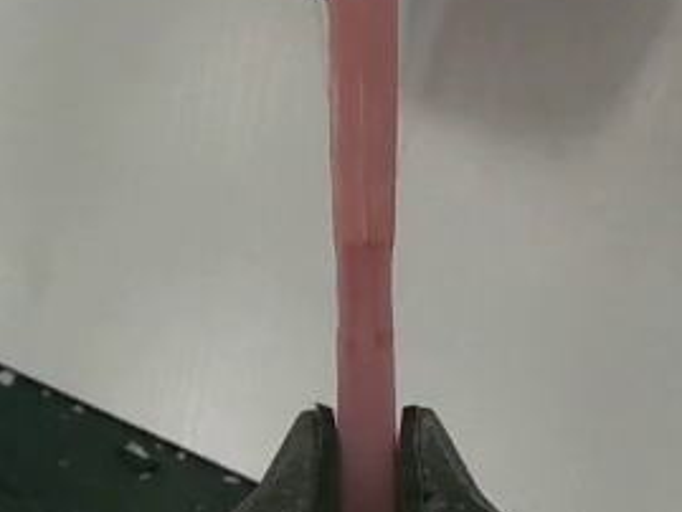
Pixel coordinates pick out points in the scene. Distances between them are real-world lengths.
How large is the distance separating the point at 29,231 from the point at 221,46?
0.386 ft

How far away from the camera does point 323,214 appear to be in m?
0.319

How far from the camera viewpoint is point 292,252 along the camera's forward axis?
329mm

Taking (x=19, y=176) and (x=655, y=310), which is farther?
(x=19, y=176)

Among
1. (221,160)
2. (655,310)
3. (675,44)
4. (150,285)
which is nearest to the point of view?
(675,44)

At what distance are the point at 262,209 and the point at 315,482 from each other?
0.221 meters

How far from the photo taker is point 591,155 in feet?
0.895

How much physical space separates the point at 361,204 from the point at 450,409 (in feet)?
0.628

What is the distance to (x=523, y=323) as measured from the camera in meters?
0.303

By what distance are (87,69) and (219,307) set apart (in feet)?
0.299

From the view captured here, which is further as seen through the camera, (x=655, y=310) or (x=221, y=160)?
(x=221, y=160)

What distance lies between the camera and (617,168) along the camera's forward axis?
0.889 ft

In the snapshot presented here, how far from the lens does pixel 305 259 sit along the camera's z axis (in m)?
0.329

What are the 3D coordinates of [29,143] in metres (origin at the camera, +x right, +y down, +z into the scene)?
(-0.110, -0.040, 0.360)

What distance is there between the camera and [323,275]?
0.328 metres

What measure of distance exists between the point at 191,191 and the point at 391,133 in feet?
0.661

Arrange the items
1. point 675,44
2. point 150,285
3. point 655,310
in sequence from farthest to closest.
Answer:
1. point 150,285
2. point 655,310
3. point 675,44

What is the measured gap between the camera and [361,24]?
0.140 meters

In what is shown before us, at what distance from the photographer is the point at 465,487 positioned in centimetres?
11.1

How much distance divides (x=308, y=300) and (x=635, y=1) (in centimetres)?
14.4

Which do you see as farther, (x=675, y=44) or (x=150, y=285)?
(x=150, y=285)

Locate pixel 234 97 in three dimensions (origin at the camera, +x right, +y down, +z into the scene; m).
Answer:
(-0.033, -0.049, 0.315)

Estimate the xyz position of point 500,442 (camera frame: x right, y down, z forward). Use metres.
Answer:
(0.053, 0.062, 0.325)
